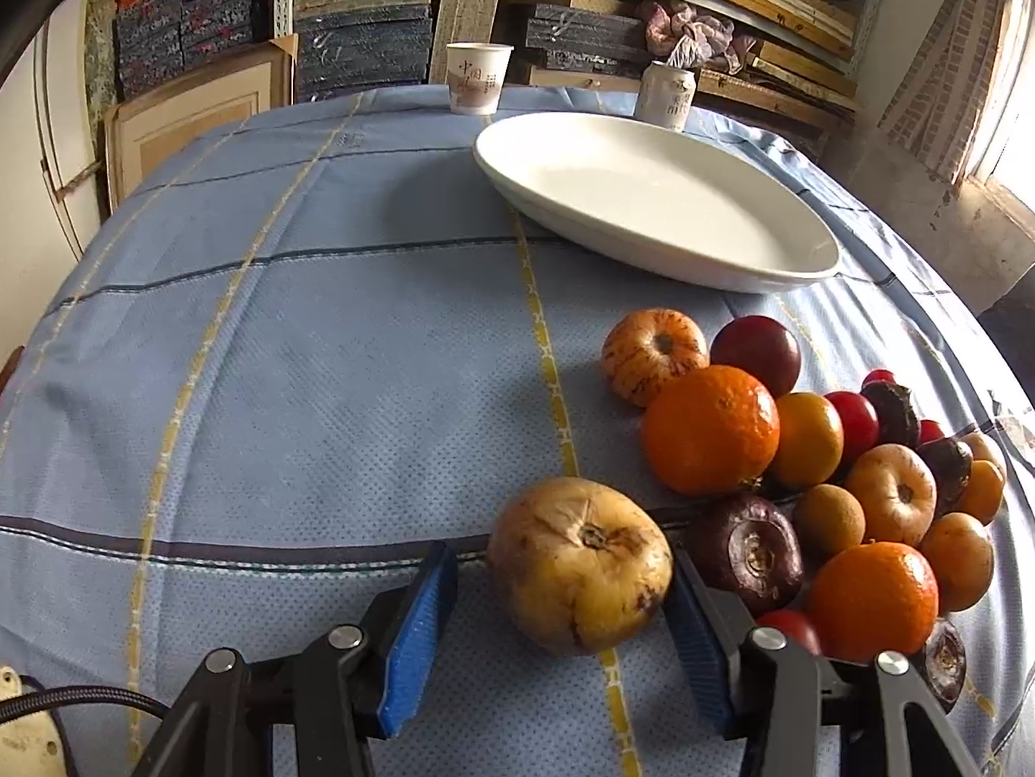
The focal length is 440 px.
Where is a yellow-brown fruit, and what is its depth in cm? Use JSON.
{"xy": [581, 564], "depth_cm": 9.6}
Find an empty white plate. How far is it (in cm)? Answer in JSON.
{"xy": [656, 186], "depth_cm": 29.9}
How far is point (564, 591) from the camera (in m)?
0.10
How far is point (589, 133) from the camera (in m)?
0.31
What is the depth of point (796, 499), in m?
0.16
